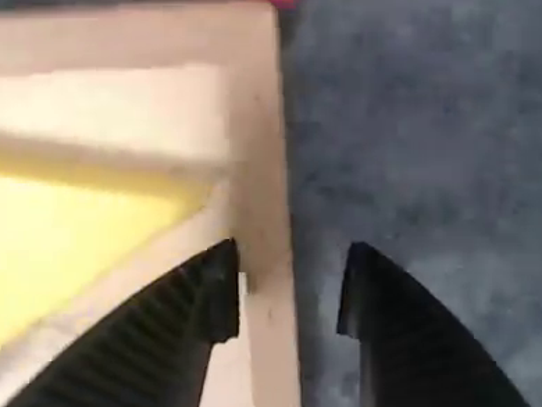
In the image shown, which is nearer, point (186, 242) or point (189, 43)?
point (189, 43)

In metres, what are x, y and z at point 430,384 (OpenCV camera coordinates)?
(0.023, 0.026, 0.091)

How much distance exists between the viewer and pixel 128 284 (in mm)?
130

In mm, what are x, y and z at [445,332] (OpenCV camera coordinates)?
(28, 21, 101)

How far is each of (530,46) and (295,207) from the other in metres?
0.052

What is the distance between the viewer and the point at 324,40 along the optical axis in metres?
0.109

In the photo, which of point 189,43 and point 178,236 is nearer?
point 189,43

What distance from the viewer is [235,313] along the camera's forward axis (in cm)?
12.1

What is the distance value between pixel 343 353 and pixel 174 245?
0.141ft

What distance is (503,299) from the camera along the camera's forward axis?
128mm

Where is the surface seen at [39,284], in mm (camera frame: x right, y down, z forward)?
(-46, 16, 127)

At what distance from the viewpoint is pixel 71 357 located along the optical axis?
0.310 ft

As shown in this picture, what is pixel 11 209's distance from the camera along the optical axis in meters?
0.120

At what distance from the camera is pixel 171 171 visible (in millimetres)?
119

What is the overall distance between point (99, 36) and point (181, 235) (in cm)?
4.1

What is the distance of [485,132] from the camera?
114mm

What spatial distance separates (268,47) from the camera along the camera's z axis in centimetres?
10.4

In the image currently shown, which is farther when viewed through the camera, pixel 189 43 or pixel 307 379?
pixel 307 379

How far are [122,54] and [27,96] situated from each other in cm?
2.1

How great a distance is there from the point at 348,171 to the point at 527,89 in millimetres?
35
